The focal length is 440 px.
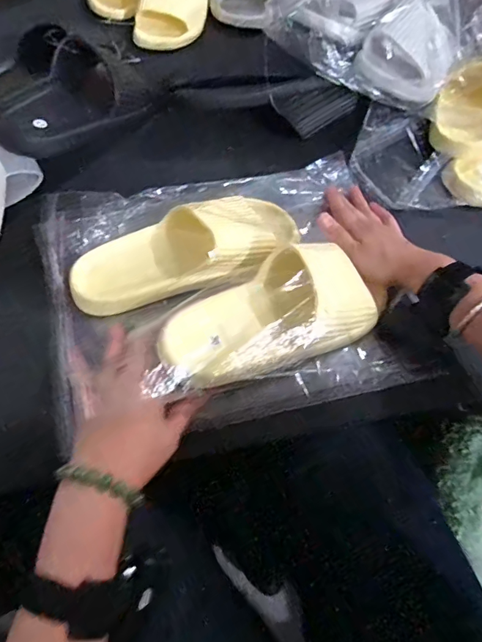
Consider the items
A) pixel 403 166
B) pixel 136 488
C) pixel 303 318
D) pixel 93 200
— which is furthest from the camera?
pixel 403 166

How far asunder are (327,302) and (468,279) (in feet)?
0.443

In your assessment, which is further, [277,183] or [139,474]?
[277,183]

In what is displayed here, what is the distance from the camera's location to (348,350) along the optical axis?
44.7 centimetres

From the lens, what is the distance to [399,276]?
0.439m

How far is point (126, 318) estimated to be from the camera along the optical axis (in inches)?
17.48

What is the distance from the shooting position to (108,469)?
325 millimetres

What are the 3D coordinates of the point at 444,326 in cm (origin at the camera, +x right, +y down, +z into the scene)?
(19.7, 0.6, 42.5)

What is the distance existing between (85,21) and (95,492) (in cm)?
75.6

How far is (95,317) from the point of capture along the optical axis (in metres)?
0.455

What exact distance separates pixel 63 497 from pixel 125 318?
0.181 metres

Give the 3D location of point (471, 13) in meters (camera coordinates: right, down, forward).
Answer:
(0.318, -0.424, 0.606)

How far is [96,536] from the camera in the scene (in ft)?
1.034

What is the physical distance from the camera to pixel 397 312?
44.6 cm

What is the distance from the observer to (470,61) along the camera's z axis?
2.016 feet

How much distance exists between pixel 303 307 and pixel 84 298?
0.732 feet

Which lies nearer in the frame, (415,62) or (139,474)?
(139,474)

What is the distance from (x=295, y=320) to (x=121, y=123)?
0.349 m

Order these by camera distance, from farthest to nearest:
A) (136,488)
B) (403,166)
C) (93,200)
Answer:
1. (403,166)
2. (93,200)
3. (136,488)

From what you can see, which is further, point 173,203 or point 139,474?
point 173,203

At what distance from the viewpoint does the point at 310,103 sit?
555 millimetres

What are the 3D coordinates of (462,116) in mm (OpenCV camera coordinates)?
(305, -281, 603)

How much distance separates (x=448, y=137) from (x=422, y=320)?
10.81 inches
